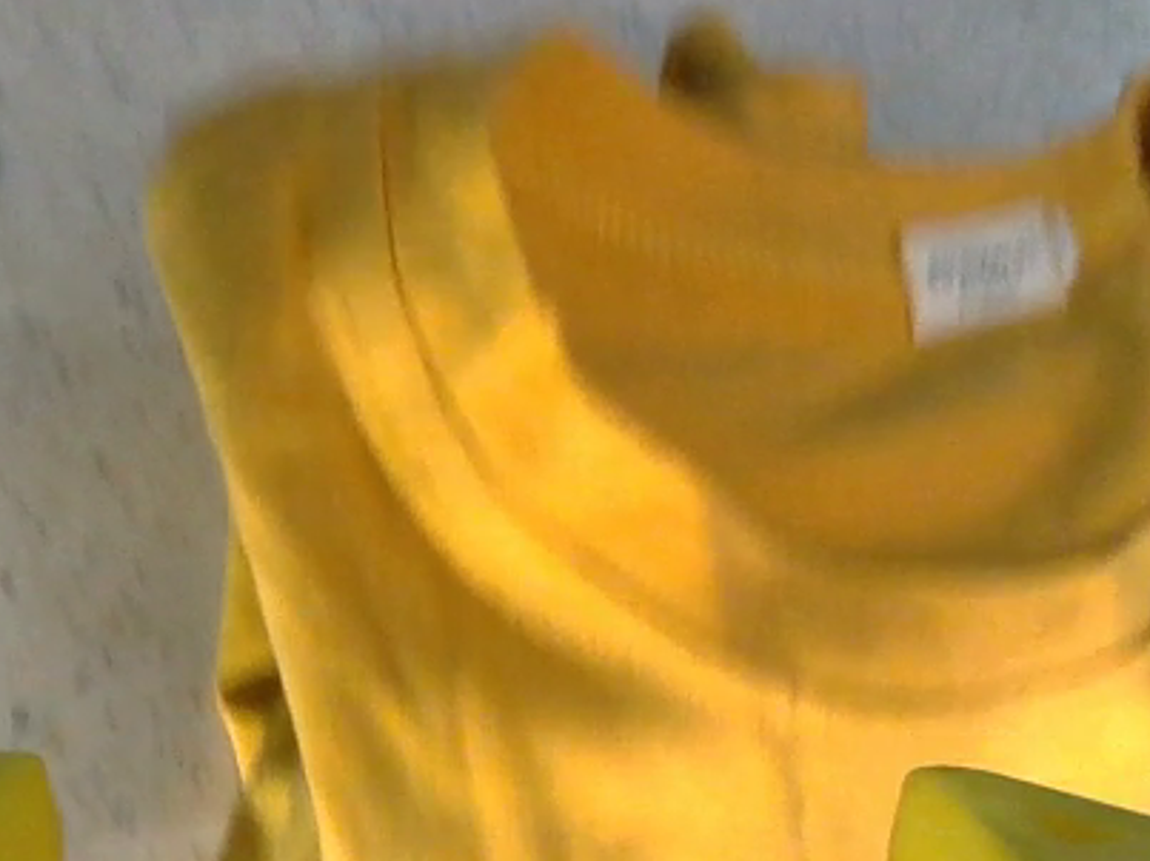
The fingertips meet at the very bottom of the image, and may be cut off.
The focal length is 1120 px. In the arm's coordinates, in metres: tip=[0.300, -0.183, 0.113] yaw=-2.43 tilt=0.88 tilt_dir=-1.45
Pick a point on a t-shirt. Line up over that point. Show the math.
T-shirt: pixel (720, 360)
Spot straight below the gripper: (317, 789)
Error right in the picture ≈ 0.056 m
Error up in the picture ≈ 0.054 m
Picture right, in the arm's axes = (cos(yaw), sin(yaw)) = (cos(-2.43), sin(-2.43)) = (-0.757, -0.653)
Picture up, in the arm's axes = (-sin(yaw), cos(yaw)) = (0.653, -0.757)
Move = error right × picture right + error up × picture up = 0.056 × (-0.757, -0.653) + 0.054 × (0.653, -0.757) = (-0.007, -0.077) m
Target = tip + move = (0.300, -0.183) + (-0.007, -0.077) = (0.293, -0.260) m
Distance to move = √((-0.007)² + (-0.077)²) = 0.077 m
Already lined up (within 0.02 m)? 0.077 ≥ 0.02, so no
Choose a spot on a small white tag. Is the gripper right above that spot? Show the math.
Small white tag: pixel (1000, 266)
Spot straight below the gripper: (317, 789)
Error right in the picture ≈ 0.125 m
Error up in the picture ≈ 0.082 m
Picture right, in the arm's axes = (cos(yaw), sin(yaw)) = (cos(-2.43), sin(-2.43)) = (-0.757, -0.653)
Picture up, in the arm's axes = (-sin(yaw), cos(yaw)) = (0.653, -0.757)
Move = error right × picture right + error up × picture up = 0.125 × (-0.757, -0.653) + 0.082 × (0.653, -0.757) = (-0.041, -0.144) m
Target = tip + move = (0.300, -0.183) + (-0.041, -0.144) = (0.259, -0.327) m
Distance to move = √((-0.041)² + (-0.144)²) = 0.150 m
Lined up (within 0.02 m)? 0.150 ≥ 0.02, so no
